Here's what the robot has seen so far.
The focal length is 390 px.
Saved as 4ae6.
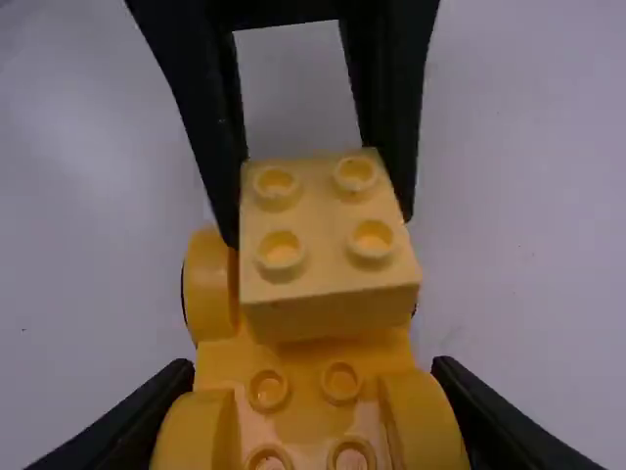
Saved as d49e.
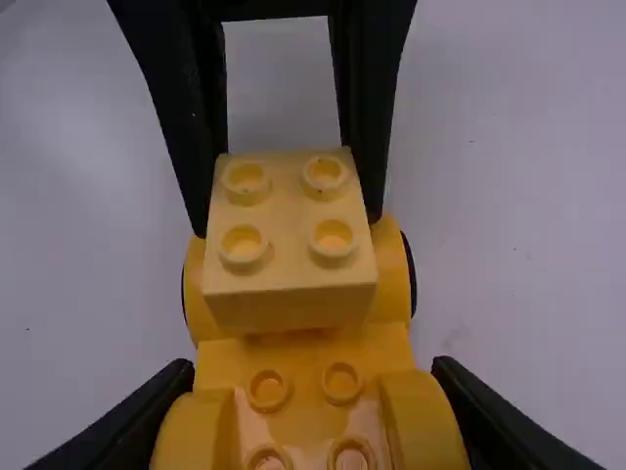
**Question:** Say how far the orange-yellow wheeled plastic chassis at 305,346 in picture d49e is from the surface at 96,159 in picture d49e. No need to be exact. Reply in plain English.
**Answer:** The straight-line distance between the orange-yellow wheeled plastic chassis at 305,346 in picture d49e and the surface at 96,159 in picture d49e is 149 mm.

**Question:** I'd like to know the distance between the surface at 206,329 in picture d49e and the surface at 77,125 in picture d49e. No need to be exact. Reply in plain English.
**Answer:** The surface at 206,329 in picture d49e and the surface at 77,125 in picture d49e sit about 168 mm from each other.

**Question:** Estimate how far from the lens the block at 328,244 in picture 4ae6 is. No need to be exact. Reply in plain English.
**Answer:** The distance from the camera to the block at 328,244 in picture 4ae6 comes out to 71 mm.

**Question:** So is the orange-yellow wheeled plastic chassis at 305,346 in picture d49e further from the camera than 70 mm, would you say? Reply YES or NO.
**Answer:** YES

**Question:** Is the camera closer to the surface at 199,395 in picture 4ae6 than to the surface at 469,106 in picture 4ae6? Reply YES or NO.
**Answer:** YES

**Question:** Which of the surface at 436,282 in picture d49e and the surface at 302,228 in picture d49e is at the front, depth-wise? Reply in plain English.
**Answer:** Looking at the surface at 436,282 in picture d49e and the surface at 302,228 in picture d49e, the camera sits closer to the surface at 302,228 in picture d49e.

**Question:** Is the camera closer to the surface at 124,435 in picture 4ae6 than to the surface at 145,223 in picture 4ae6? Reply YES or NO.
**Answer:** YES

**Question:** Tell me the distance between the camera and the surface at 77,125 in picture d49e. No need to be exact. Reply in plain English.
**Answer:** The camera depth at the surface at 77,125 in picture d49e is 200 mm.

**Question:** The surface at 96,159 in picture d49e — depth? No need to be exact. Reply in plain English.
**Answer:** The distance between the lens and the surface at 96,159 in picture d49e is 180 mm.

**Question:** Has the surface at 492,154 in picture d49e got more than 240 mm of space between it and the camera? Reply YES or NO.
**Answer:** NO

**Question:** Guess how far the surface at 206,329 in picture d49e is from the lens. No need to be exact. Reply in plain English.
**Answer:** Relative to the camera, the surface at 206,329 in picture d49e sits at a depth of 93 mm.

